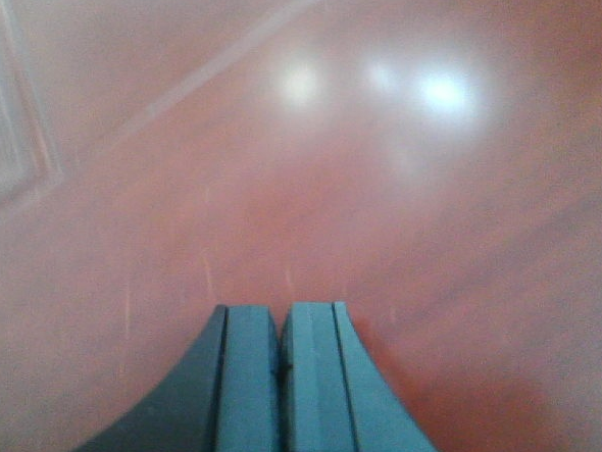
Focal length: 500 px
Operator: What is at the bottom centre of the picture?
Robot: Your gripper's fingers
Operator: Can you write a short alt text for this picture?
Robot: Gripper fingers in front of a shiny reddish-brown surface with bright reflections on it.
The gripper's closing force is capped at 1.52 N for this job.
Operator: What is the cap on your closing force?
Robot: My closing force is capped at 1.52 N.
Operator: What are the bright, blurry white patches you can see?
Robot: They look like reflections of lights on a glossy surface.
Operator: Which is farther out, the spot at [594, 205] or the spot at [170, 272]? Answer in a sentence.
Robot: Of the two, the spot at [594, 205] and the spot at [170, 272], the farther is the spot at [170, 272].
